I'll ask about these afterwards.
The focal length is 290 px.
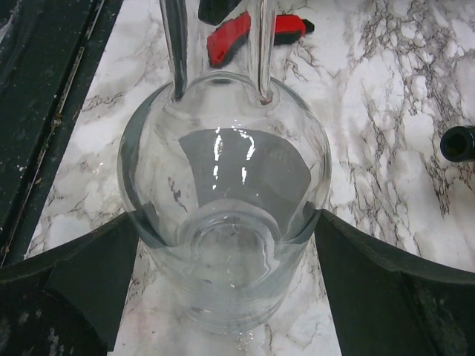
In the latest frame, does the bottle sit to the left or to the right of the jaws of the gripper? right
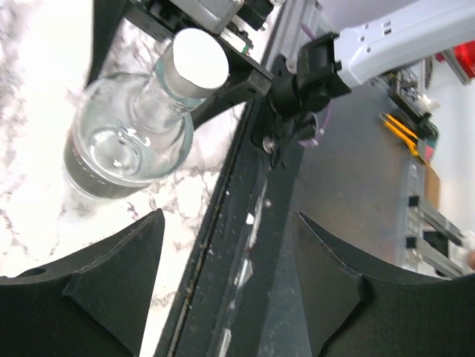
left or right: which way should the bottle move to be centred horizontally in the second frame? right
